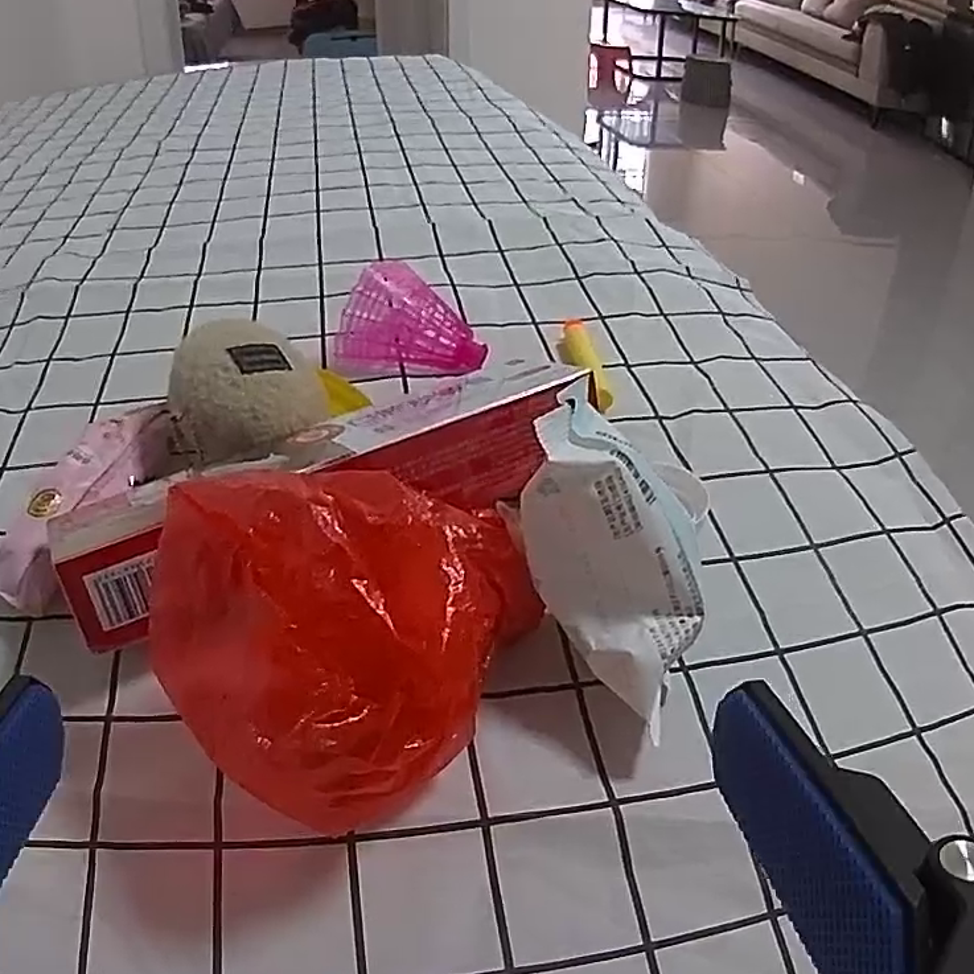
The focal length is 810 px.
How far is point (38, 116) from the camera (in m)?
0.933
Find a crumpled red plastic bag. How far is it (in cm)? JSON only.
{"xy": [324, 645], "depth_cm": 17.9}
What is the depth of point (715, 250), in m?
2.307
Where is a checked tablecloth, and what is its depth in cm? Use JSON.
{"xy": [255, 960], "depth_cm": 19.0}
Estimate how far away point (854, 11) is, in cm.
389.5
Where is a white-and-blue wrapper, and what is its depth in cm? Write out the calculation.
Location: (620, 566)
Edge pixels: (602, 418), (618, 697)
Span in pixels = √((618 - 602)² + (697 - 418)²) = 279 px
Physical span ≈ 8.6 cm
Distance = focal length × physical span / span in pixels = 810 × 8.6 / 279 = 25.0 cm
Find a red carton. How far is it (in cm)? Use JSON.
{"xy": [389, 434], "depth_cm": 29.4}
